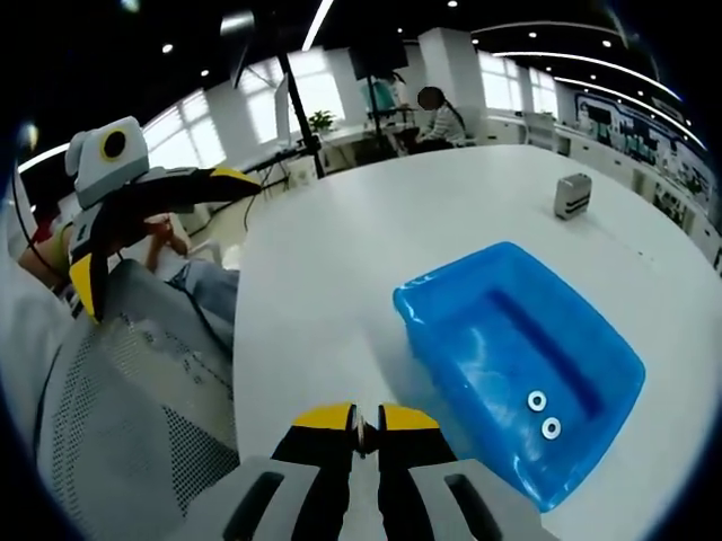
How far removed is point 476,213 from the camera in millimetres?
324

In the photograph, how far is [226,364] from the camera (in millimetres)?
210

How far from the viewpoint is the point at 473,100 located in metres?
2.66

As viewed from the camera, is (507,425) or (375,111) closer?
(507,425)

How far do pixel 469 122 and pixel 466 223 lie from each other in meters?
2.30

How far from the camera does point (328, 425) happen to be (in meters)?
0.08

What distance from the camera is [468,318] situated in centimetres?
18.9

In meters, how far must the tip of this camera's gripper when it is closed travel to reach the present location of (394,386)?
0.04

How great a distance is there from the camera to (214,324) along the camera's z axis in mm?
225

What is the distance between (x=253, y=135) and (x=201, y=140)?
37.97 inches

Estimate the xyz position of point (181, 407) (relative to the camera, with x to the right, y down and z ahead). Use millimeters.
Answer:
(-154, 100, 139)

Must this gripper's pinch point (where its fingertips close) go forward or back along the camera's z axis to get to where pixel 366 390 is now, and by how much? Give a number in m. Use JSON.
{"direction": "forward", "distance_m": 0.041}

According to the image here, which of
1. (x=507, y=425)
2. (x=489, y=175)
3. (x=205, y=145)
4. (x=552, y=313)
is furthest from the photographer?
(x=205, y=145)

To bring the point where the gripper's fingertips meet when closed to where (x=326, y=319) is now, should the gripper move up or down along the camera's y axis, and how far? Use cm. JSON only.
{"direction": "up", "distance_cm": 3.2}

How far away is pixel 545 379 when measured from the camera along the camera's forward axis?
131mm

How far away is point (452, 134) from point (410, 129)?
0.40 meters

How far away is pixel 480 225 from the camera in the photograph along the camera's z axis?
29.7 cm

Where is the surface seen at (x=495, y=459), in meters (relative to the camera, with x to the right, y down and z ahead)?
(0.072, 0.092, 0.090)

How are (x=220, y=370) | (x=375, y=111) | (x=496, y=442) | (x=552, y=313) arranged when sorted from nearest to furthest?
(x=496, y=442) < (x=552, y=313) < (x=220, y=370) < (x=375, y=111)

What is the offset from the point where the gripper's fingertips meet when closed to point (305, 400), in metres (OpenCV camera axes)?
(-0.050, 0.025, 0.042)

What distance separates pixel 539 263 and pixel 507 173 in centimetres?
45.4

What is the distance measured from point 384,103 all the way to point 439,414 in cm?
193.2

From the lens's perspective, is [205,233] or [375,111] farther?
[205,233]

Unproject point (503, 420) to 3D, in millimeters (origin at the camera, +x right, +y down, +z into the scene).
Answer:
(93, 88, 121)

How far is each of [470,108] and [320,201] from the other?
2.28 m

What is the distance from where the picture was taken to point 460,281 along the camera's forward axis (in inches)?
6.96
